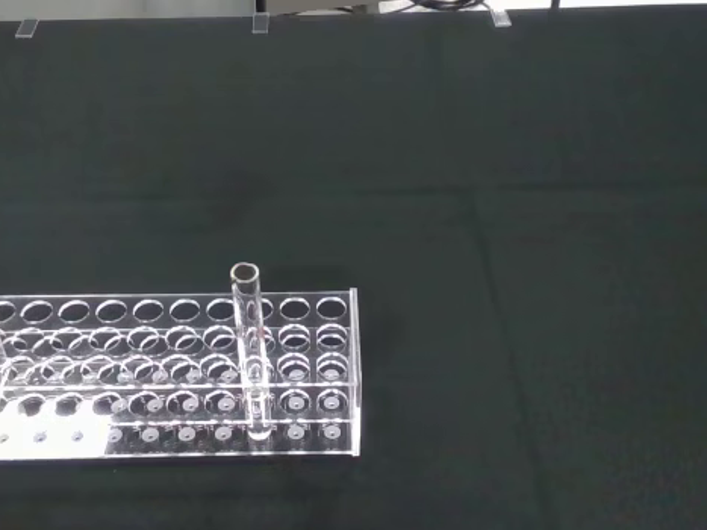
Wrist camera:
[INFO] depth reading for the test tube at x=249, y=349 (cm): 54.7
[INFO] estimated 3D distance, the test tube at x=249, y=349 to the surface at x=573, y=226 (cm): 34.6
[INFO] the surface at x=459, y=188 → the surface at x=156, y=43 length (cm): 39.9
